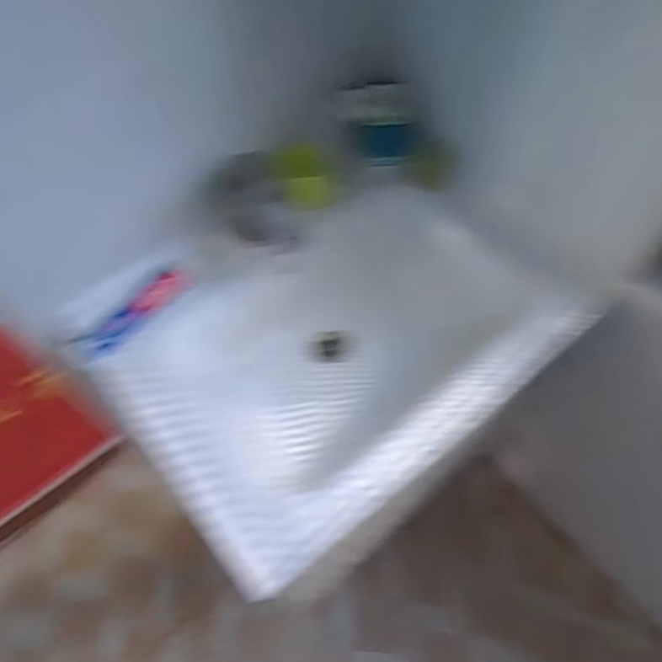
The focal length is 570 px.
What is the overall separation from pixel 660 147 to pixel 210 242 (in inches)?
23.68

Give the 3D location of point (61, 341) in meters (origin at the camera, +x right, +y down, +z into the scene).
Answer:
(-0.353, 0.014, 0.751)

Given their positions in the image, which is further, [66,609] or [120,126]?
[66,609]

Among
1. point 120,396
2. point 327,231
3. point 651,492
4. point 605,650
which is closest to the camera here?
point 120,396

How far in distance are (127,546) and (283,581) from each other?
2.740 ft

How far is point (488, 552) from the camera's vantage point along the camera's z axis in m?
1.320

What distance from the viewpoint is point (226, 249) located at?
31.84 inches

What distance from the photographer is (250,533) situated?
2.024 ft

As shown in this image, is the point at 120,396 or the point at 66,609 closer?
the point at 120,396

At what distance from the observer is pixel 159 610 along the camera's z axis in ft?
4.077

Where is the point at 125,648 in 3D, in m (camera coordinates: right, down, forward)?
(-0.442, 0.683, 1.228)

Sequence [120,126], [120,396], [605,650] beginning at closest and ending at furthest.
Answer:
1. [120,396]
2. [120,126]
3. [605,650]

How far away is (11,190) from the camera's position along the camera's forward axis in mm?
698

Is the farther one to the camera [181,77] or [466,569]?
[466,569]

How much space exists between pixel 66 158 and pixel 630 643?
1.372 meters

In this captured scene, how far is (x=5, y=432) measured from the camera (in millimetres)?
1467

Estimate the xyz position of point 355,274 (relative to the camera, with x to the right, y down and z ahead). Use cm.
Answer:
(4.0, -9.2, 92.2)

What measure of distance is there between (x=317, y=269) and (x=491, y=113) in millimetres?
346

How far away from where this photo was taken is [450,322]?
91.9 cm

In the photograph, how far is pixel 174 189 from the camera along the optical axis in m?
0.851

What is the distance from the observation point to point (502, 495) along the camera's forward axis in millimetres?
1318

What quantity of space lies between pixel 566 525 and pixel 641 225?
2.439 feet

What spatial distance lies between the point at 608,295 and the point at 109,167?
2.346 ft
